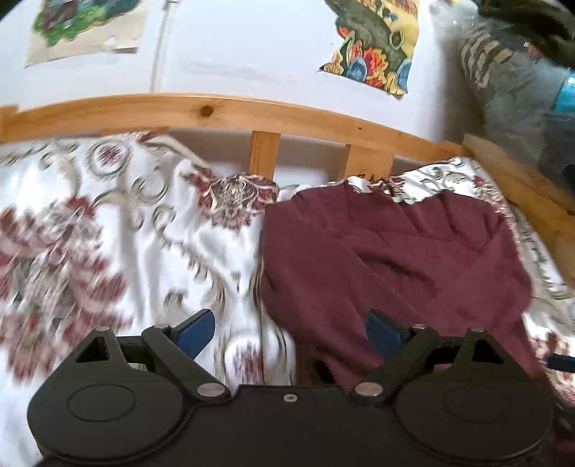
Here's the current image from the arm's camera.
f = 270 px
how far away is the wooden slatted bed rail near [216, 111] from the white wall near [230, 47] Answer: Estimated: 0.146 m.
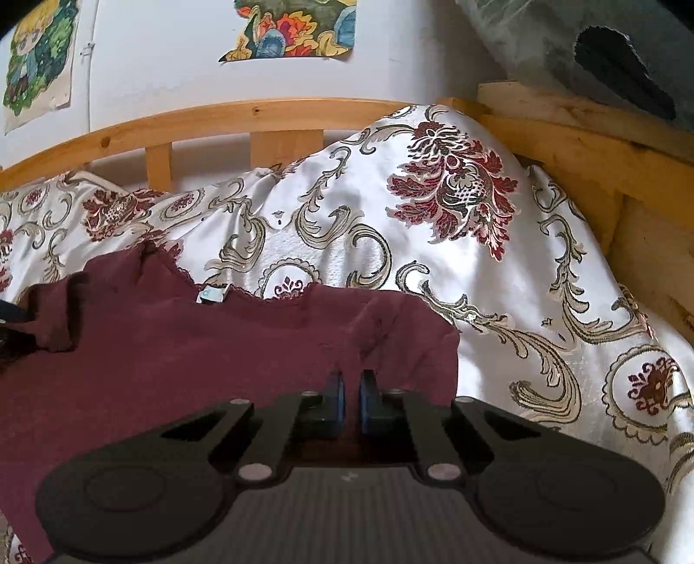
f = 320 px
how far away is the wooden bed rail near [243, 119] from point [323, 34] Answer: Estimated: 0.222 m.
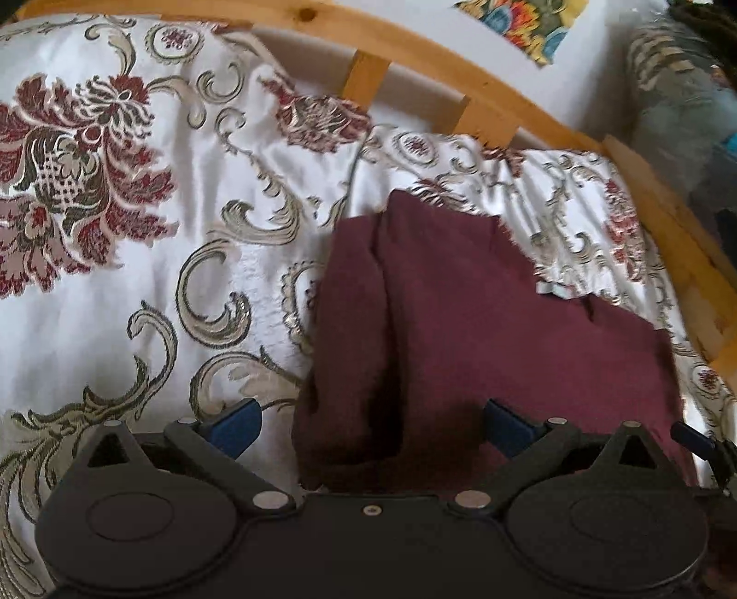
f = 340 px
how far away is the white bedspread near [138, 277] from point [301, 268] Answer: Estimated: 0.105 m.
